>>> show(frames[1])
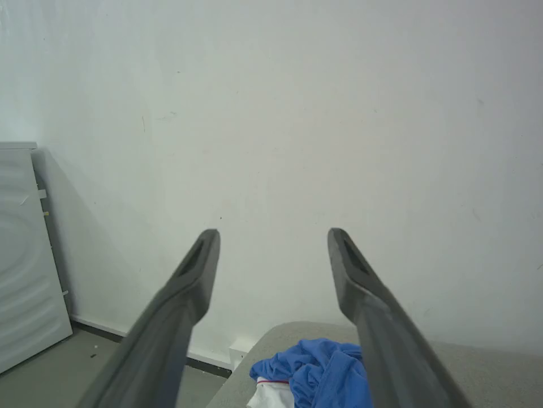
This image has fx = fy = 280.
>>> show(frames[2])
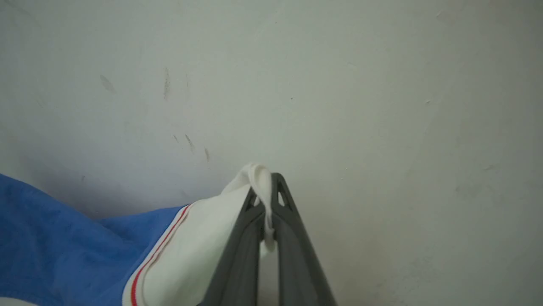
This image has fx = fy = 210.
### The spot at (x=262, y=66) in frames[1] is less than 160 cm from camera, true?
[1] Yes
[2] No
[1] Yes

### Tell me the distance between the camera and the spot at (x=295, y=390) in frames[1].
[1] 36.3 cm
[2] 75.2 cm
[1] 36.3 cm

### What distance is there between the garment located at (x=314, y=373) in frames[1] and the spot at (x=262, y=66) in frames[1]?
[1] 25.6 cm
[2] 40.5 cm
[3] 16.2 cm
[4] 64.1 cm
[4] 64.1 cm

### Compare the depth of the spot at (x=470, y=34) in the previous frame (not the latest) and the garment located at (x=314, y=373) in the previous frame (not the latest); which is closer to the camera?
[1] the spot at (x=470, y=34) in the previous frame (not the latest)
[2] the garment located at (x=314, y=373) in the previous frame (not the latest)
[2] the garment located at (x=314, y=373) in the previous frame (not the latest)

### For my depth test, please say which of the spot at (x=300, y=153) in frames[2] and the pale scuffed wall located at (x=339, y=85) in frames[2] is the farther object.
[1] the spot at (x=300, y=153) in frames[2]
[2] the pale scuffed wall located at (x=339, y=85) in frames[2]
[1] the spot at (x=300, y=153) in frames[2]

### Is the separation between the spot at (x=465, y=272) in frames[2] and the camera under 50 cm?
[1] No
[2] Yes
[2] Yes

